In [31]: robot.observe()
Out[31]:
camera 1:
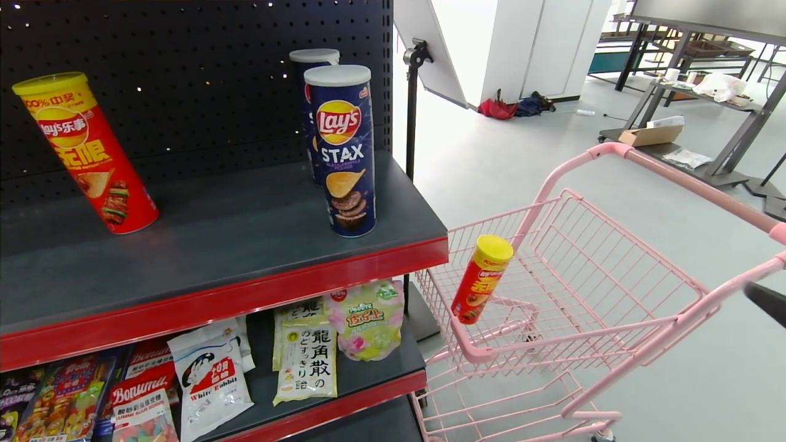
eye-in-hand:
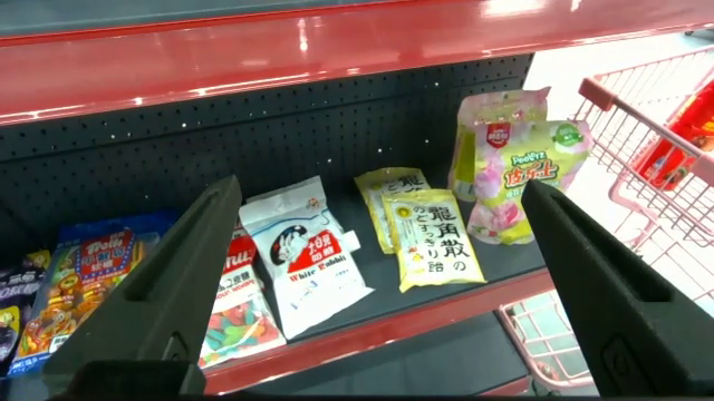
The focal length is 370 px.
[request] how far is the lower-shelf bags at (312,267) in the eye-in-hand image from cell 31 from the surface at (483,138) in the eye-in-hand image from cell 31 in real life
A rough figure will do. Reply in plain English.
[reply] The surface at (483,138) in the eye-in-hand image from cell 31 and the lower-shelf bags at (312,267) in the eye-in-hand image from cell 31 are 12 in apart.
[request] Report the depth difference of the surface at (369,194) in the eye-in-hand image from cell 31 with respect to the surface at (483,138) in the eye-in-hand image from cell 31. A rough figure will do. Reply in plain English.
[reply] Along the optical axis, the surface at (369,194) in the eye-in-hand image from cell 31 lies beyond the surface at (483,138) in the eye-in-hand image from cell 31 by 6 in.
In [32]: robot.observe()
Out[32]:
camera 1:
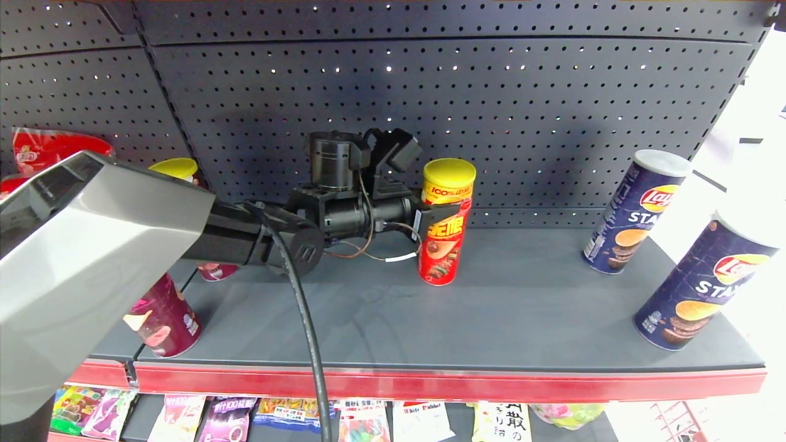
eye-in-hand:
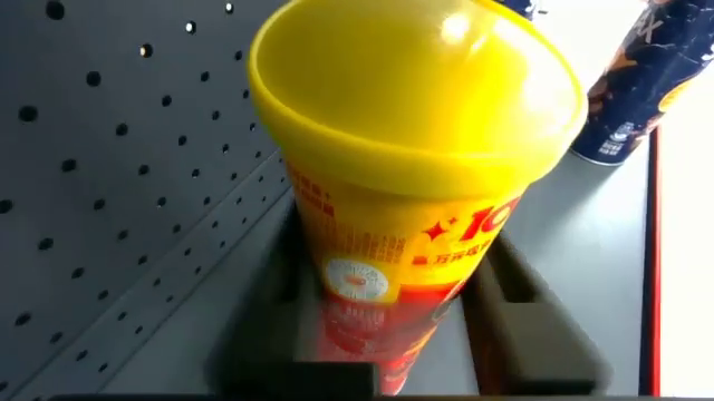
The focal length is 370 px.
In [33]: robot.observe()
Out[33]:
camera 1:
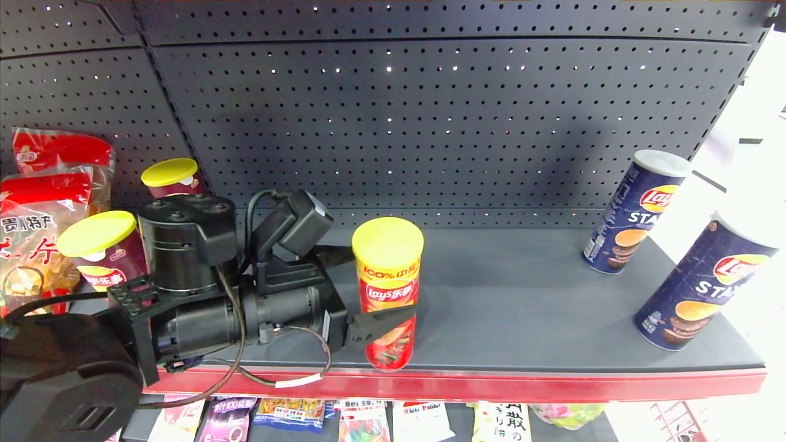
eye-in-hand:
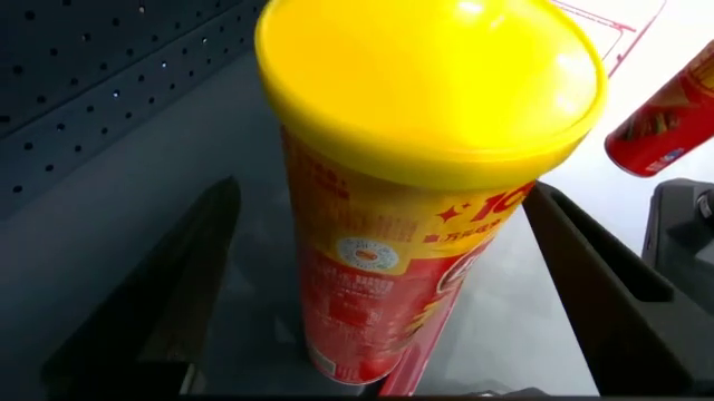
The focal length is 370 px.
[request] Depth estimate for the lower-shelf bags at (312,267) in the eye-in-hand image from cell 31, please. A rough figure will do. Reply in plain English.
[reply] The distance between the lens and the lower-shelf bags at (312,267) in the eye-in-hand image from cell 31 is 21 in.
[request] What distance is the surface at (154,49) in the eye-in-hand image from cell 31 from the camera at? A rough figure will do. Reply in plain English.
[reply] The distance from the camera to the surface at (154,49) in the eye-in-hand image from cell 31 is 7 in.
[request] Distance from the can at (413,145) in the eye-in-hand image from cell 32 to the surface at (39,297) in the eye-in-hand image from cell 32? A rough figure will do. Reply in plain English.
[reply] From the surface at (39,297) in the eye-in-hand image from cell 32 to the can at (413,145) in the eye-in-hand image from cell 32 it is 7 in.
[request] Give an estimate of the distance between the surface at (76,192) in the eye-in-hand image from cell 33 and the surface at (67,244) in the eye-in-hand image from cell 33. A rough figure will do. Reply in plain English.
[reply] The segment joining the surface at (76,192) in the eye-in-hand image from cell 33 and the surface at (67,244) in the eye-in-hand image from cell 33 has a length of 2 in.
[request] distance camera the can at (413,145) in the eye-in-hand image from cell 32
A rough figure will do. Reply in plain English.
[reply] The camera sees the can at (413,145) in the eye-in-hand image from cell 32 at a depth of 2 in.
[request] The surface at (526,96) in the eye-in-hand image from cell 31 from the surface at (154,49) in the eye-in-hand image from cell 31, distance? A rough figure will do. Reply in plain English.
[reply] The segment joining the surface at (526,96) in the eye-in-hand image from cell 31 and the surface at (154,49) in the eye-in-hand image from cell 31 has a length of 22 in.
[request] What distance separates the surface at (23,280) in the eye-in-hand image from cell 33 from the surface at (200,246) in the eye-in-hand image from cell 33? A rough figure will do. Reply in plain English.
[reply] Taking depth into account, the surface at (23,280) in the eye-in-hand image from cell 33 and the surface at (200,246) in the eye-in-hand image from cell 33 are 10 in apart.
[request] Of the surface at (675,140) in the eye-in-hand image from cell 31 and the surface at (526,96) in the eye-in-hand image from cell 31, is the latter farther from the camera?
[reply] yes
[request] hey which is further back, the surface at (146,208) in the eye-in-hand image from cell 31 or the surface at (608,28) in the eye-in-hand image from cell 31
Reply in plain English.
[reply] When the surface at (146,208) in the eye-in-hand image from cell 31 and the surface at (608,28) in the eye-in-hand image from cell 31 are compared by camera distance, the farther is the surface at (146,208) in the eye-in-hand image from cell 31.
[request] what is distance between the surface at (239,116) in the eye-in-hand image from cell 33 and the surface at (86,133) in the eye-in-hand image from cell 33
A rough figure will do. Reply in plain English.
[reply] The vector from the surface at (239,116) in the eye-in-hand image from cell 33 to the surface at (86,133) in the eye-in-hand image from cell 33 has a length of 5 in.
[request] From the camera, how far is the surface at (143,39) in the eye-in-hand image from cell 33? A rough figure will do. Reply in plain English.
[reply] The surface at (143,39) in the eye-in-hand image from cell 33 has a depth from the camera of 12 in.
